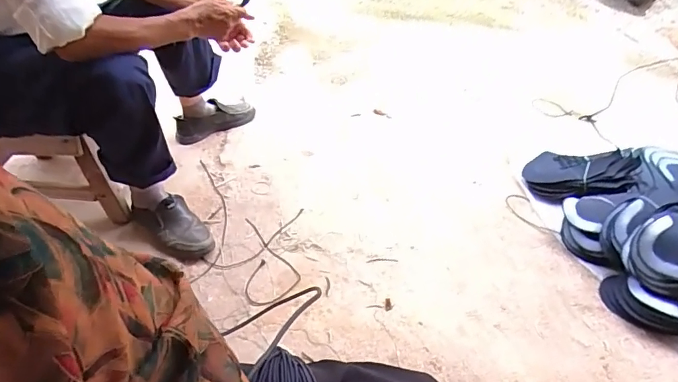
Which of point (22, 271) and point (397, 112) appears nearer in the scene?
point (22, 271)

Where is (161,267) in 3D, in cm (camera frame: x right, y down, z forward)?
(-11.9, 5.2, 31.0)

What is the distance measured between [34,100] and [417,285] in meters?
0.860

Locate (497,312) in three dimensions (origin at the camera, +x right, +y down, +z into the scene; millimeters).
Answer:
(344, 264, 995)

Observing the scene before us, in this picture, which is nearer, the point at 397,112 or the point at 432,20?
the point at 397,112

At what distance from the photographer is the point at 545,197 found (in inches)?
49.48

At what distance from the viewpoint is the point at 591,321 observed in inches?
39.00

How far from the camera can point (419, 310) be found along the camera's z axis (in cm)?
98.1

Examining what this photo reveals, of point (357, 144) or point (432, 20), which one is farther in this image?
point (432, 20)

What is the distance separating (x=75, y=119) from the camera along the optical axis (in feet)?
2.897

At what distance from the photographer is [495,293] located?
1.040m

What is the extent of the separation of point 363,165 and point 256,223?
1.266 feet

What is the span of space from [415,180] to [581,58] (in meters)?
0.934

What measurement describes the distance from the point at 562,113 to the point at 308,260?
1.026 meters

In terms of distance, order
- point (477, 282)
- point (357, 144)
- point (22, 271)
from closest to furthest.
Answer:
point (22, 271)
point (477, 282)
point (357, 144)

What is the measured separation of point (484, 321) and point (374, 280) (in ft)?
0.817

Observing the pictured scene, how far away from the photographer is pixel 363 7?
2.027 meters

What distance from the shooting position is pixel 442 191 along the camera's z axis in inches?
51.41

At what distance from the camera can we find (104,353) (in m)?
0.228

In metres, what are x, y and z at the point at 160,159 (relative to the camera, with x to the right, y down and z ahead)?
(-0.371, -0.065, 0.958)

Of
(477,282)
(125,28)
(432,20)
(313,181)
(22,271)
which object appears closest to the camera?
(22,271)

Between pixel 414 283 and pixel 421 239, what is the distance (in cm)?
14.2

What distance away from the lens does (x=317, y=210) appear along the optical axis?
1.209m
